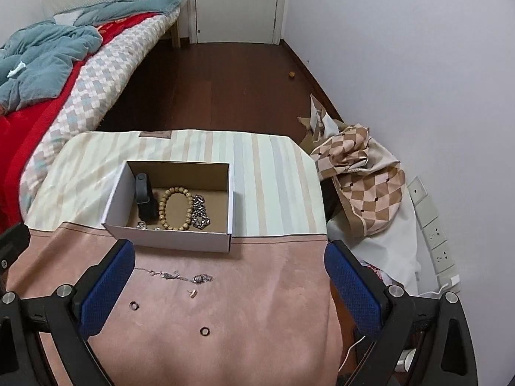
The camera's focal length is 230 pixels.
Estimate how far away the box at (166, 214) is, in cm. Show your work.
Real span ≈ 13.7 cm
Edges: (165, 248), (170, 161)
Span in pixels = sqrt((170 - 165)^2 + (248 - 161)^2) = 87 px
Depth = focal length * real span / span in pixels = 230 * 13.7 / 87 = 36.2 cm
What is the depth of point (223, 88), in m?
1.494
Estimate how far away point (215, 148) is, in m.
0.473
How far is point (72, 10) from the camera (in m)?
1.426
